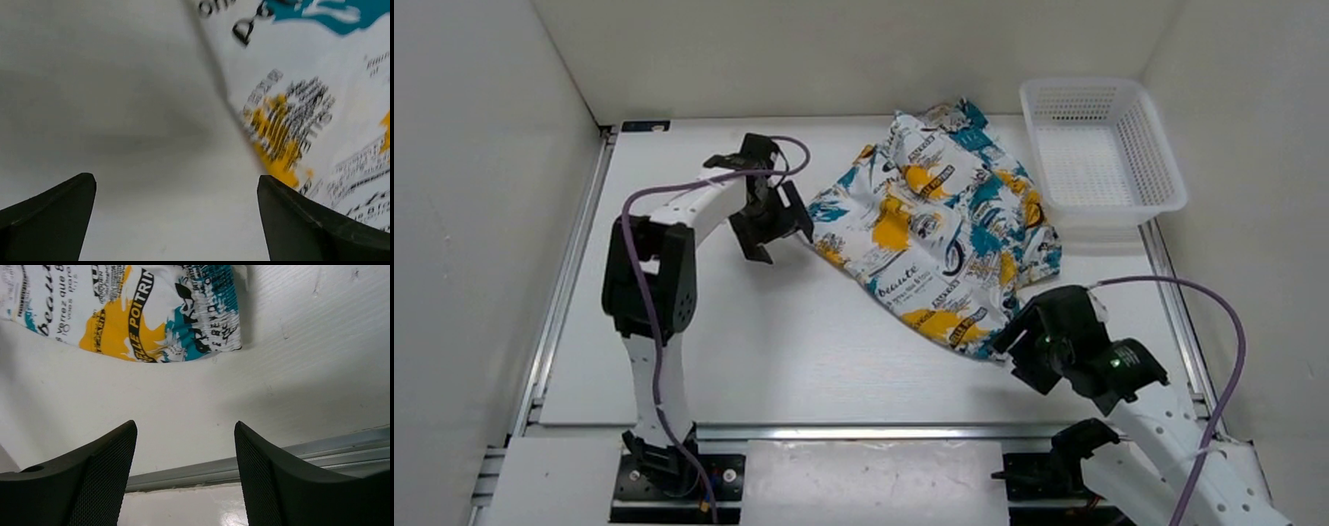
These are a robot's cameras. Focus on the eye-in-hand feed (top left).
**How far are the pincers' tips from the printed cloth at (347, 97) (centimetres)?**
13.0

